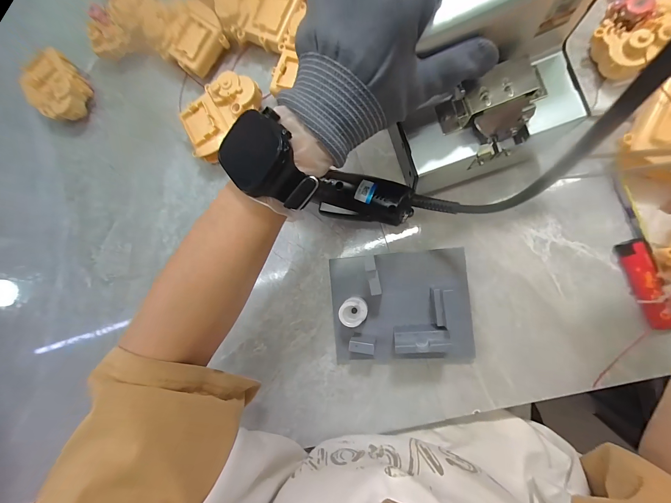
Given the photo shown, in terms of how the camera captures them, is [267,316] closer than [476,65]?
No

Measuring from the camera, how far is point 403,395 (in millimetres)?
299

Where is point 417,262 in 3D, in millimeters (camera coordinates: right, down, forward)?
(84, 12, 293)

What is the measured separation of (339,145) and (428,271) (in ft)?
0.560

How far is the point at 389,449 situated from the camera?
0.881 ft

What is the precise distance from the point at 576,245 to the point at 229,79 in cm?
39.2

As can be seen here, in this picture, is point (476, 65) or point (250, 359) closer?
point (476, 65)

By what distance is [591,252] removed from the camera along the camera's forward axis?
0.875 feet

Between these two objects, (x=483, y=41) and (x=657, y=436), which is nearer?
(x=483, y=41)

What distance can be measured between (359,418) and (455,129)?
0.297 m

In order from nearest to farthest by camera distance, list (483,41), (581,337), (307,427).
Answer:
(483,41)
(581,337)
(307,427)

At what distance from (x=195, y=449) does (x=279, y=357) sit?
155 millimetres

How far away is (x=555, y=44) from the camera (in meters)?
0.204

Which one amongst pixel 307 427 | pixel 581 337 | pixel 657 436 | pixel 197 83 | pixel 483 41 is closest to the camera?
pixel 483 41

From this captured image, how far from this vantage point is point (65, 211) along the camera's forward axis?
17.50 inches

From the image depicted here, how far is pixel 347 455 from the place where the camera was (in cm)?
25.0

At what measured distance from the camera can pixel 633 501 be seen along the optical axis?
0.581 feet

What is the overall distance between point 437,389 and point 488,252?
149 millimetres

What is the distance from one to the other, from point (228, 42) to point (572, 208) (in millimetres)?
419

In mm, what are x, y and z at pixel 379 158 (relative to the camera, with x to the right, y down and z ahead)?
(48, -102, 311)

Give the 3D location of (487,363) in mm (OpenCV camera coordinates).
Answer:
(150, 111, 281)

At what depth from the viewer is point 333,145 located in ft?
0.560

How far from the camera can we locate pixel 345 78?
158mm
